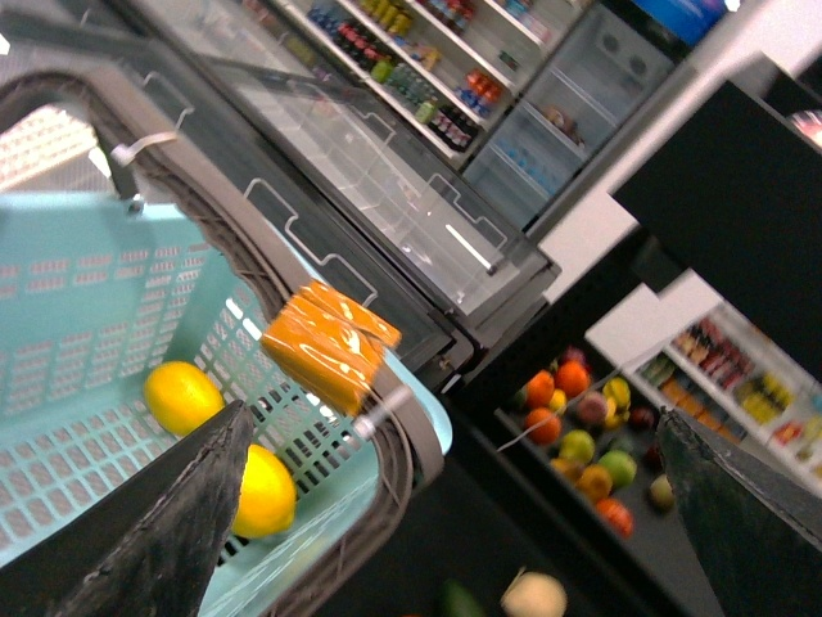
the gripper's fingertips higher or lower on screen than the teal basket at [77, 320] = lower
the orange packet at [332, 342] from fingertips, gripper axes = left 4.0 cm / down 4.3 cm / forward 9.4 cm
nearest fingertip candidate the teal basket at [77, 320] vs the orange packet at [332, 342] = the orange packet
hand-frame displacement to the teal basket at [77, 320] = left 26.0 cm / down 12.7 cm / forward 25.2 cm
